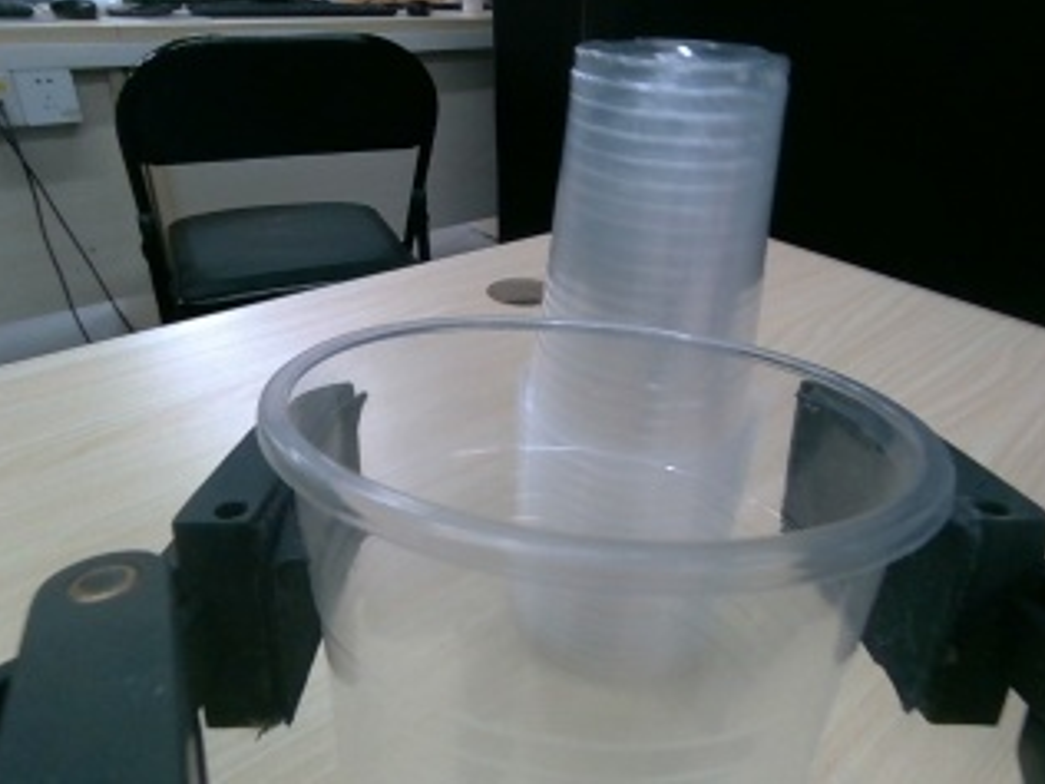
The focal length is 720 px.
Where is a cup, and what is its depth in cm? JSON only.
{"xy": [567, 643], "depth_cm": 5.9}
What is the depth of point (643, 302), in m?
0.173
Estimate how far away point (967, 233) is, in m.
0.816
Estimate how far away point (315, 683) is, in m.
0.227
